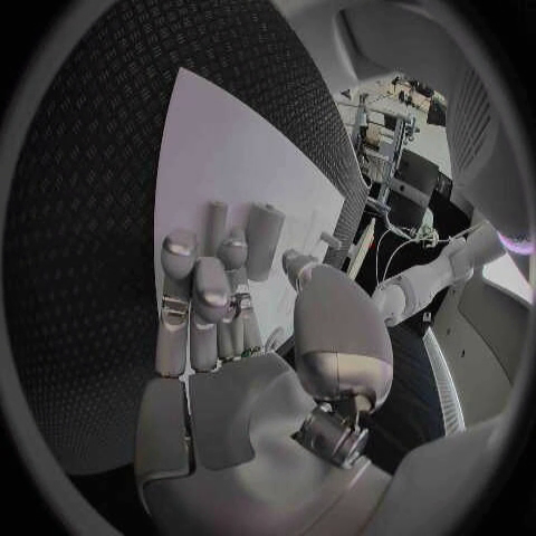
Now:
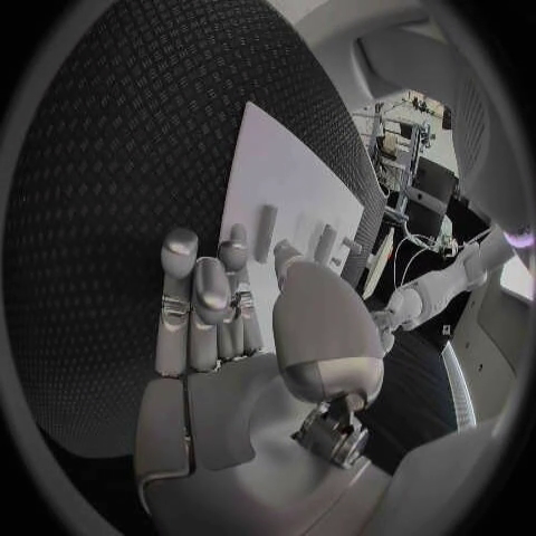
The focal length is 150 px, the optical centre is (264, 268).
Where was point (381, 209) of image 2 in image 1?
[363, 200]
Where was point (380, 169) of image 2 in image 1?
[362, 159]
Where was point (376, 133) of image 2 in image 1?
[360, 123]
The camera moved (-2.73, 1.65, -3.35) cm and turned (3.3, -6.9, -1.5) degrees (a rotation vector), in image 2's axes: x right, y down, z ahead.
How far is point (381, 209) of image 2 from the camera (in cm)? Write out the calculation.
Match in image 1: (363, 200)
Lens distortion: too large to triangulate
Depth by eye ≈ 50.4 cm
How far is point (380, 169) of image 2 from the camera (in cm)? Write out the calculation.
Match in image 1: (362, 159)
Lens distortion: too large to triangulate
Depth by eye ≈ 92.9 cm
